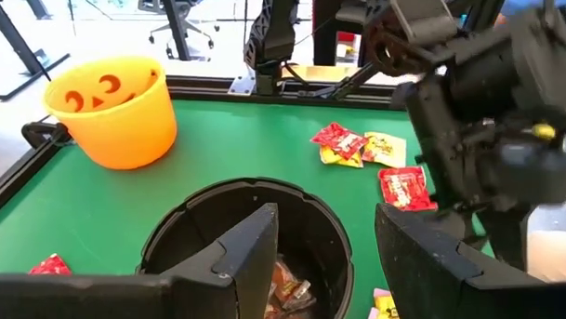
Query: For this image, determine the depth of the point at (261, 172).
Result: 49.4 cm.
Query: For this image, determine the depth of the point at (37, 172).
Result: 51.6 cm.
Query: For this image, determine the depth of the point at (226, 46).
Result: 270.7 cm.
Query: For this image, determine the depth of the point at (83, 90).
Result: 51.4 cm.
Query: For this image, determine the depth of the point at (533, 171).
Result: 20.3 cm.
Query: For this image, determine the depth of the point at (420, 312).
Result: 7.0 cm.
